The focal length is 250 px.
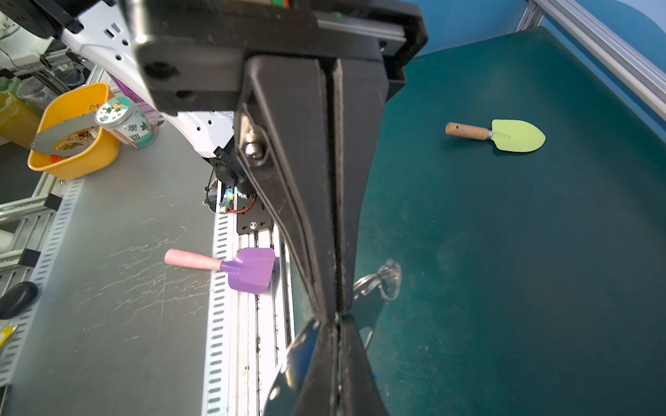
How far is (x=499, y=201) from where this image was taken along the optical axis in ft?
1.469

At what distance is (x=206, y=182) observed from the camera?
547mm

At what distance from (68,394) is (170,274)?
0.199 meters

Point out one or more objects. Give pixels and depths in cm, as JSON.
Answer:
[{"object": "green trowel", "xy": [519, 135], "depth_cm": 48.7}, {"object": "purple shovel", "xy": [252, 269], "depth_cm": 44.0}]

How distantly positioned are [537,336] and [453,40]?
2.076 feet

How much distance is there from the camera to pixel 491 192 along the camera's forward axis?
17.99 inches

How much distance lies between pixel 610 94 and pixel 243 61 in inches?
30.46

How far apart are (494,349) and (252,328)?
360mm

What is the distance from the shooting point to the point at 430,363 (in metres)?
0.374

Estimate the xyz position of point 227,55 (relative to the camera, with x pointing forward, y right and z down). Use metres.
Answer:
(0.061, -0.027, -0.037)

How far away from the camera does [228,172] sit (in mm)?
400

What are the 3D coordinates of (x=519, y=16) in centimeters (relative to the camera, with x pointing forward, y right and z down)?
(61.0, 48.9, -47.1)

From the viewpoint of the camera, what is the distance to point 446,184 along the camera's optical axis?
1.559ft

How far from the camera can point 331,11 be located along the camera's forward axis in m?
0.072

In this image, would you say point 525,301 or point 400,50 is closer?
point 400,50

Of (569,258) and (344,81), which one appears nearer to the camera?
(344,81)

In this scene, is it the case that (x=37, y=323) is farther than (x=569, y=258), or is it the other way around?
(x=37, y=323)

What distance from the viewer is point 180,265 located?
0.460m
